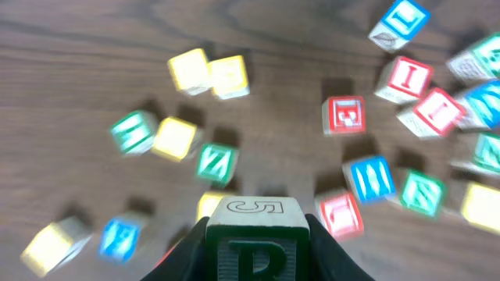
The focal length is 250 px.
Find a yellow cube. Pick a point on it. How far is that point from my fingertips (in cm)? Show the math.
Where the fingertips would meet: pixel (249, 230), depth ≈ 9.5 cm
Yellow cube: pixel (230, 80), depth ≈ 22.9 cm
Forward = object depth - fingertip depth = 22.9 - 9.5 = 13.4 cm
Right of the fingertips ≈ -1.9 cm
Down from the fingertips ≈ -8.8 cm
Straight-line distance = √(forward² + right² + down²) = √(13.4² + (-1.9)² + (-8.8)²) = 16.1 cm
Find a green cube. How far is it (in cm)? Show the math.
Pixel: (424, 190)
Edge pixels: (404, 186), (442, 201)
Size in the image = √((442 - 404)² + (201 - 186)²) = 41 px
True size ≈ 3.3 cm
Distance = focal length × true size / size in the image = 250 × 3.3 / 41 = 20.1 cm
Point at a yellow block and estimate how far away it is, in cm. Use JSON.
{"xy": [481, 201], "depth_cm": 20.5}
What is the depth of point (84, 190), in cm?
26.8
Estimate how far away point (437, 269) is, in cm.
23.5
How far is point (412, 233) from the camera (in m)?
0.239
